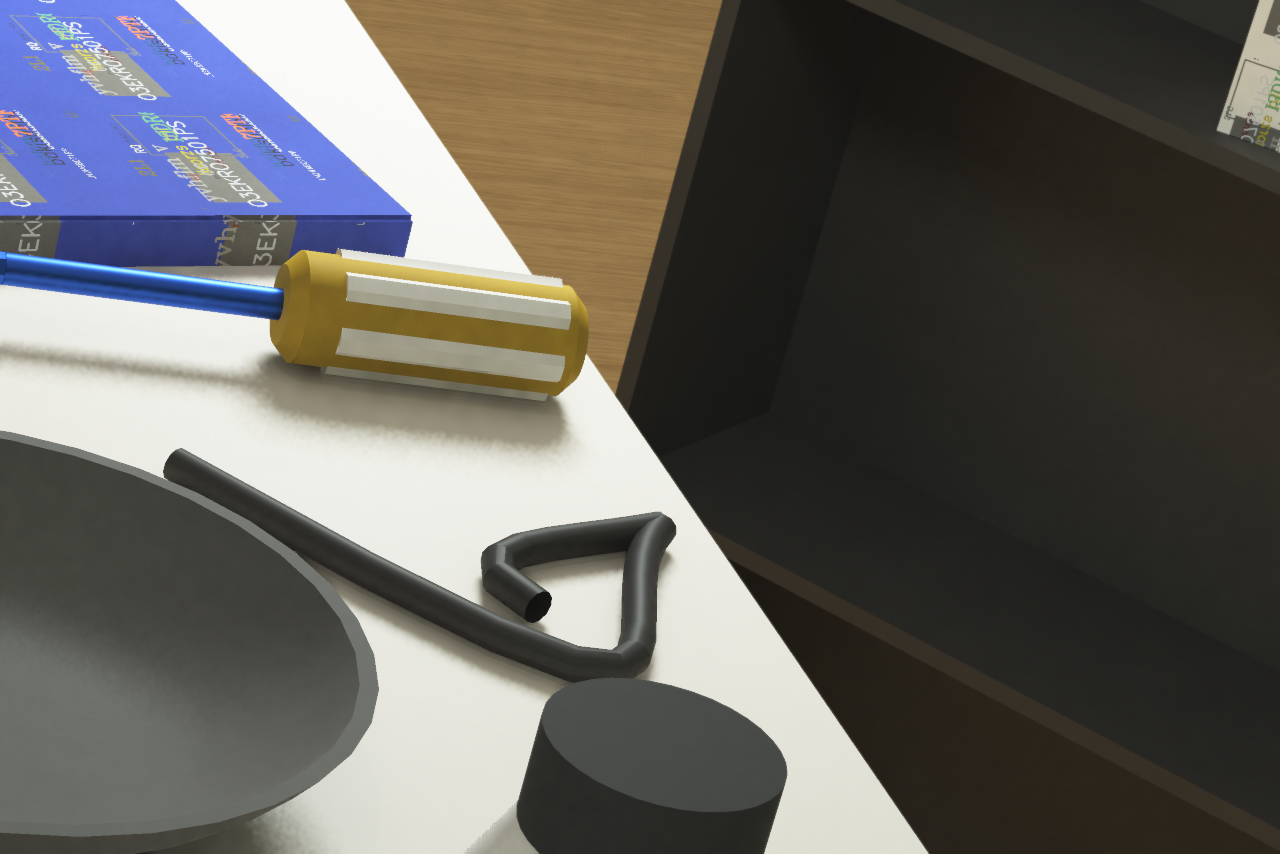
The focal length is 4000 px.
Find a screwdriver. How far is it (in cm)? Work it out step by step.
Location: (372, 316)
Endpoints: (285, 360), (300, 250)
Size in the image = √((300 − 285)² + (360 − 250)²) = 111 px
Actual size ≈ 2.1 cm
Depth = focal length × actual size ÷ size in the image = 4000 × 2.1 ÷ 111 = 75.7 cm
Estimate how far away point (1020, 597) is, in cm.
200.1
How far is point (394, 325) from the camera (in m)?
0.75
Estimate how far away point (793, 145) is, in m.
2.02
